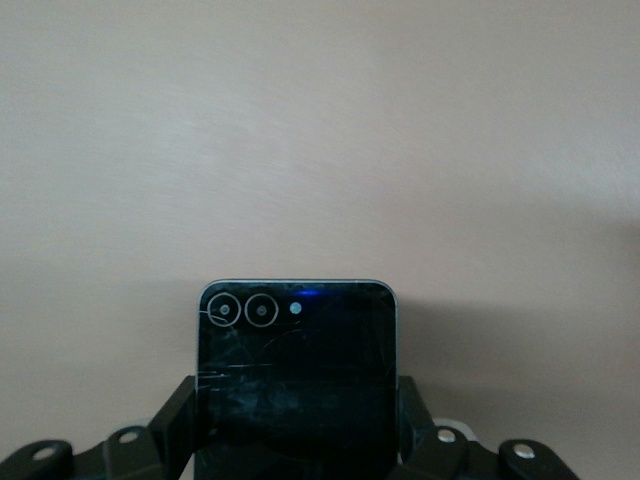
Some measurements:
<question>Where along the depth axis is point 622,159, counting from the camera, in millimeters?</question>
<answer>219 millimeters.</answer>
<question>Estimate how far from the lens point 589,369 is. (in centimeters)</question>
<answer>22.0 centimeters.</answer>
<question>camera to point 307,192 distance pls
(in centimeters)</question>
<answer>20.8 centimeters.</answer>
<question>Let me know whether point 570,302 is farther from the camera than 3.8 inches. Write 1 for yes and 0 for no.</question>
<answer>1</answer>
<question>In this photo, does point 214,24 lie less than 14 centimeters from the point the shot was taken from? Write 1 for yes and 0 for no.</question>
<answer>0</answer>
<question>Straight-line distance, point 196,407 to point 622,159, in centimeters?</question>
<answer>25.4 centimeters.</answer>
